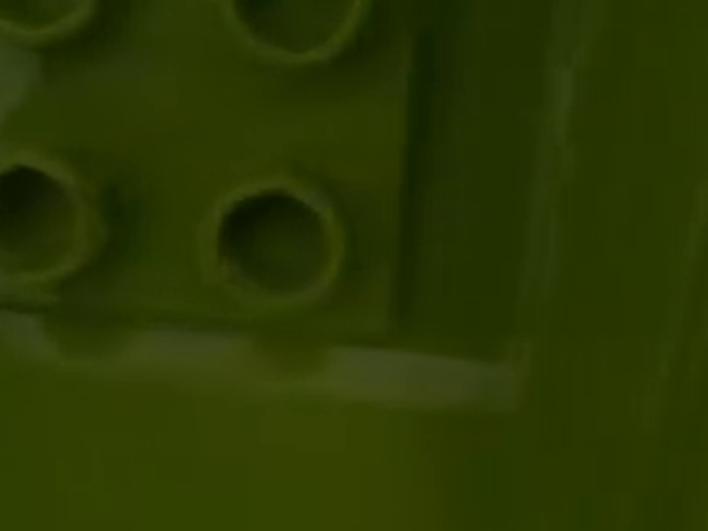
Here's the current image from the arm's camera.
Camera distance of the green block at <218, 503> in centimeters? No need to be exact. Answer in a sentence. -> The range from the camera to the green block at <218, 503> is 6 cm.
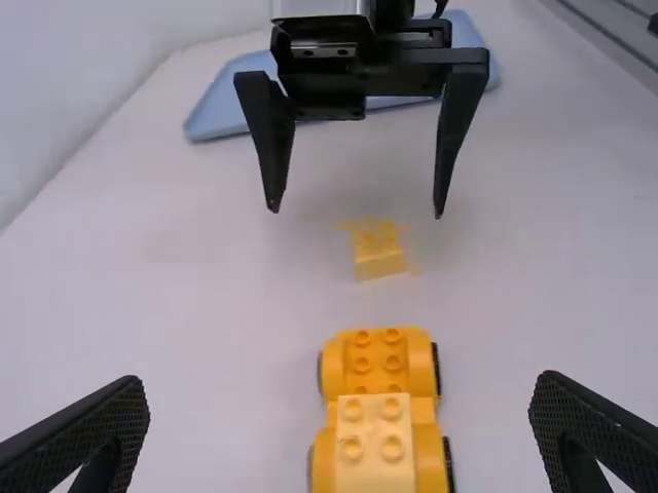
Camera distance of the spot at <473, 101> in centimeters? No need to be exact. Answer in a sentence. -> The range from the camera to the spot at <473, 101> is 21 cm.
